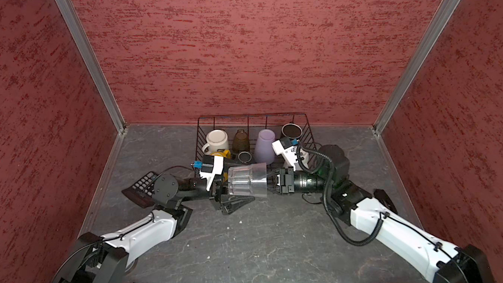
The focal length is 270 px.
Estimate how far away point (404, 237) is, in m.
0.493
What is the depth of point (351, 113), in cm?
122.8
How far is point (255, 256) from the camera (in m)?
0.865
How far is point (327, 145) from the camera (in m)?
0.621
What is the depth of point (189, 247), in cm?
88.2
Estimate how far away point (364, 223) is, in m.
0.563
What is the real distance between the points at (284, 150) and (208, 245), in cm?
43.0
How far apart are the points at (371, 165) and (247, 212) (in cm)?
56.0
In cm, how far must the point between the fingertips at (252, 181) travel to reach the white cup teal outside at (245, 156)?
30.5
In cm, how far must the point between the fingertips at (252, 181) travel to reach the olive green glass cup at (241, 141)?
41.5
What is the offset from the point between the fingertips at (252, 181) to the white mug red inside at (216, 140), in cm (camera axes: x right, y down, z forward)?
-11.9, -11.7, 39.0
